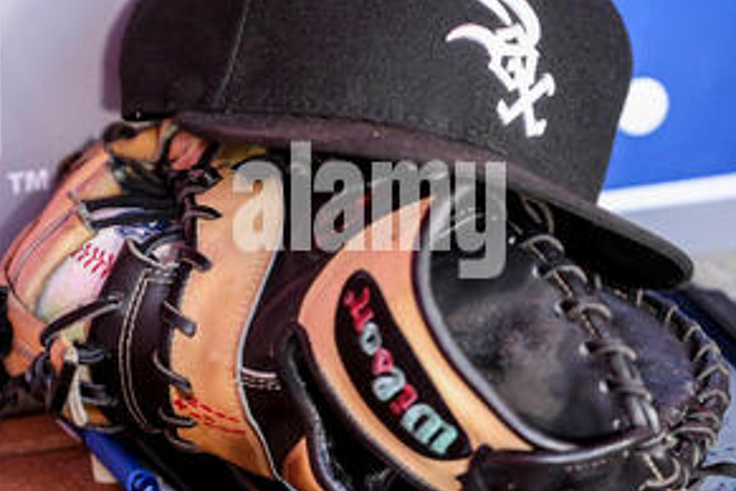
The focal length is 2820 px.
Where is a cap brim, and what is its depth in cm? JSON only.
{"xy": [393, 142], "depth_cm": 116.7}
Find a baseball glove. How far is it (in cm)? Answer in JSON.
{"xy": [357, 350], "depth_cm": 113.4}
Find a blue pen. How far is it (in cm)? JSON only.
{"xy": [122, 466], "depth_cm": 126.4}
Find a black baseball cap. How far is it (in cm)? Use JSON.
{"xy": [398, 46], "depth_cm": 119.1}
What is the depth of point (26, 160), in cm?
131.7
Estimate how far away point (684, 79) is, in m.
1.406
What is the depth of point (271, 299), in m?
1.184
